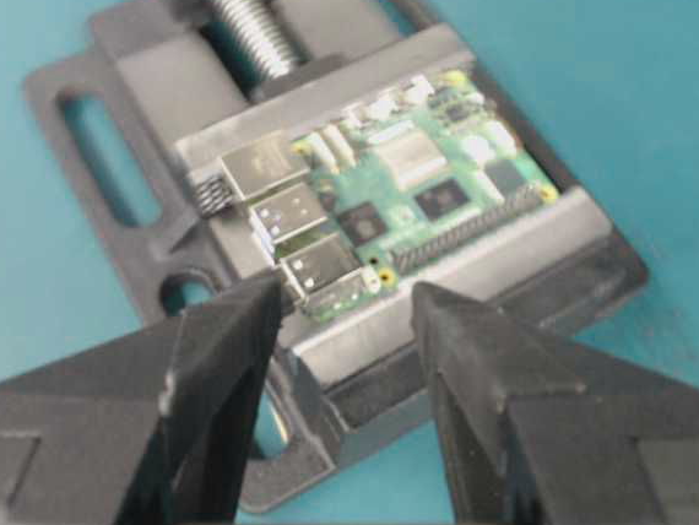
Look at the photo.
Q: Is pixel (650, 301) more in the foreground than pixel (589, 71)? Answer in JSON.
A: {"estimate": true}
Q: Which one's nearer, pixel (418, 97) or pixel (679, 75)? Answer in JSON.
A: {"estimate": "pixel (418, 97)"}
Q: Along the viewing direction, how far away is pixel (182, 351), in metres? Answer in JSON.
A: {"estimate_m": 0.098}
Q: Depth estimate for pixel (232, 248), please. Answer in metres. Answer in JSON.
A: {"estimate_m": 0.257}
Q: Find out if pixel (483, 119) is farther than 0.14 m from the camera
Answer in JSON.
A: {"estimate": true}
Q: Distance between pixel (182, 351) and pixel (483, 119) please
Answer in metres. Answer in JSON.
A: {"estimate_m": 0.176}
